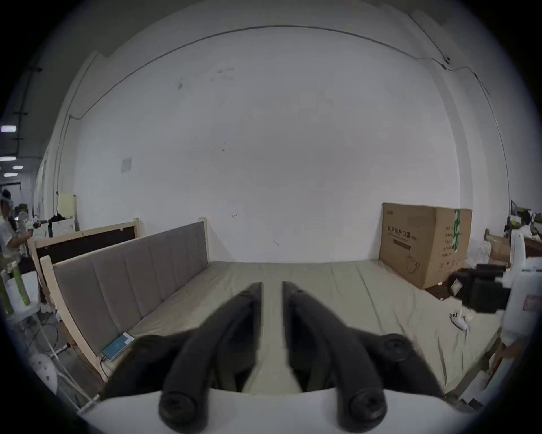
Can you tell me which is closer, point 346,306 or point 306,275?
point 346,306

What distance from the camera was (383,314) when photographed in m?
0.525

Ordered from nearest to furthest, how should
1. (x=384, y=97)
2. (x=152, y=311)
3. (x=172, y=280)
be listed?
(x=152, y=311)
(x=172, y=280)
(x=384, y=97)

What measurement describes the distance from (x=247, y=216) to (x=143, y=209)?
1.123 metres

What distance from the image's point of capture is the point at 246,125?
116.2 centimetres

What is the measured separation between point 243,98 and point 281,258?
4.587ft

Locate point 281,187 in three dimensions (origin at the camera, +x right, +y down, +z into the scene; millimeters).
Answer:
(73, -228, 1204)

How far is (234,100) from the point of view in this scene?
1.139m

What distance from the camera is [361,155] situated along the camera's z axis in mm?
1121

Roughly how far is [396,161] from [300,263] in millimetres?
1240

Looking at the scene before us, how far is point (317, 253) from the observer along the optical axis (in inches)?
48.70

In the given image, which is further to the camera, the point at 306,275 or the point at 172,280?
the point at 306,275

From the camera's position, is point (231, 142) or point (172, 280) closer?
point (172, 280)

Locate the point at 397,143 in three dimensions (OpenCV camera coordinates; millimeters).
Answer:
(1149, -677, 1062)

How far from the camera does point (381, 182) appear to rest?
1.130 m

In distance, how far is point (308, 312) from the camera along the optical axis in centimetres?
7.1

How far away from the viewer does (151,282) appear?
596 mm

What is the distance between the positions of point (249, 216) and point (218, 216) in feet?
0.877

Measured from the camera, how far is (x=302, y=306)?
0.250ft

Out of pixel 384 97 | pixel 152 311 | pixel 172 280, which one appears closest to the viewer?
pixel 152 311

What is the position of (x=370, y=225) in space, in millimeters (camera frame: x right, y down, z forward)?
(832, 61, 1181)

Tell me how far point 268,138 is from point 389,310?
53.71 inches

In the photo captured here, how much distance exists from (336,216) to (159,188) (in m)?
1.604
